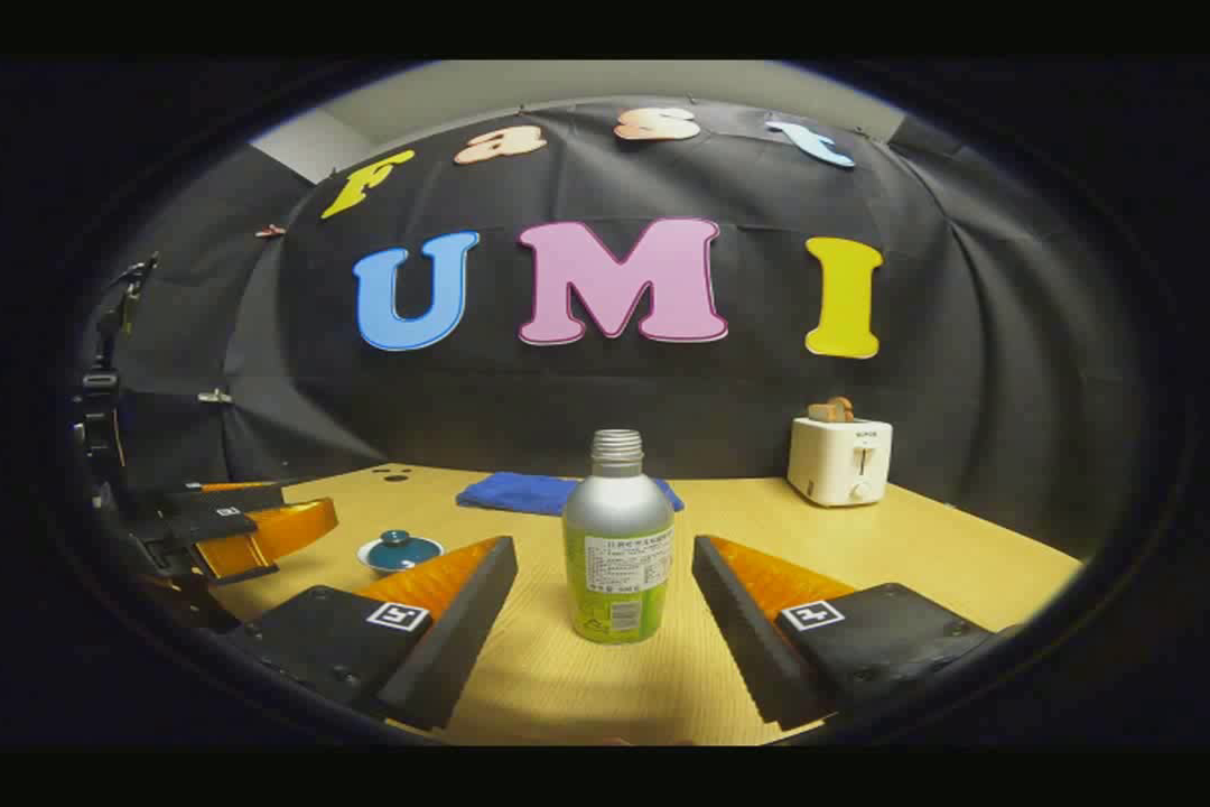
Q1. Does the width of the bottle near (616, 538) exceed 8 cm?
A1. No

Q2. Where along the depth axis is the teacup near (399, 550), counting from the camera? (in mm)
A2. Approximately 278 mm

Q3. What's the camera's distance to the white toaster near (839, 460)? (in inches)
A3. Approximately 18.0 in

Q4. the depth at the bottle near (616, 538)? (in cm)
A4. Approximately 19.6 cm

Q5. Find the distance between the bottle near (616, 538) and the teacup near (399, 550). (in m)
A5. Approximately 0.207 m

